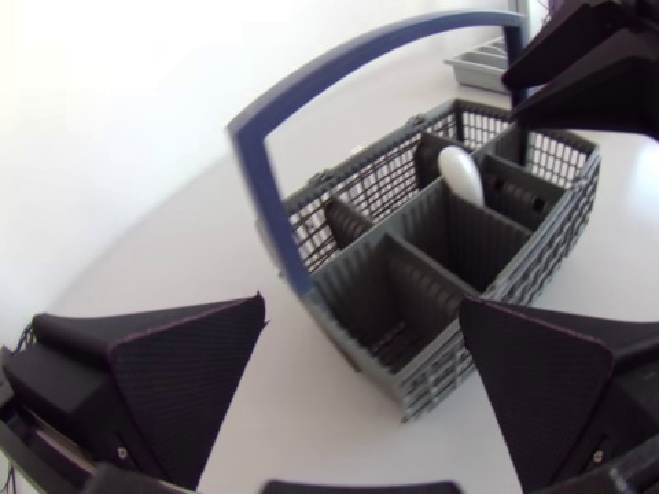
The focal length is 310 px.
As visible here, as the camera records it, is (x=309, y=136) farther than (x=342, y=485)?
Yes

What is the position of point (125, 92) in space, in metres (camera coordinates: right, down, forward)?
(-0.392, -0.275, 0.438)

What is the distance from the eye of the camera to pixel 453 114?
271mm

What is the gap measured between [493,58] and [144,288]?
30.14 inches

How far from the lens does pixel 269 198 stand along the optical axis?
0.132m

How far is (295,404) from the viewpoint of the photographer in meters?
0.237

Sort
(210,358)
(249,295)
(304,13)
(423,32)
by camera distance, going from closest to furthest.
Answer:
1. (210,358)
2. (423,32)
3. (249,295)
4. (304,13)

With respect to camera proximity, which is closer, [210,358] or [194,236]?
[210,358]

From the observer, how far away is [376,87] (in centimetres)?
64.6

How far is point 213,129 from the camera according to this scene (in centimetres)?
58.4

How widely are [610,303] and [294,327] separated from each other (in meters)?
0.294

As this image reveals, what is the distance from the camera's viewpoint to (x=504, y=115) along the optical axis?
23.7cm

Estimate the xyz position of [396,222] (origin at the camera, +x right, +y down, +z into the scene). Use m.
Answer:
(0.042, -0.015, 0.196)

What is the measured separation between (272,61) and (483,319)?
26.53 inches

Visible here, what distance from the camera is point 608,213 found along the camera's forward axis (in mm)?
239

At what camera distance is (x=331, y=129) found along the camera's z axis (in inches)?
21.63

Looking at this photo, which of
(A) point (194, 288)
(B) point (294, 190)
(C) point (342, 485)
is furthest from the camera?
(B) point (294, 190)

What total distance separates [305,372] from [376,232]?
143 mm

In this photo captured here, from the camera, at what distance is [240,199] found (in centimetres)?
48.0

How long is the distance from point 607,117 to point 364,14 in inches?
30.03

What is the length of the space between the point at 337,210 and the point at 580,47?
203 mm

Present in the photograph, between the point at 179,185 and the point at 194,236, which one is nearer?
the point at 194,236

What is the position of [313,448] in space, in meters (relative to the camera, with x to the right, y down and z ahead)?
(-0.016, 0.156, 0.206)
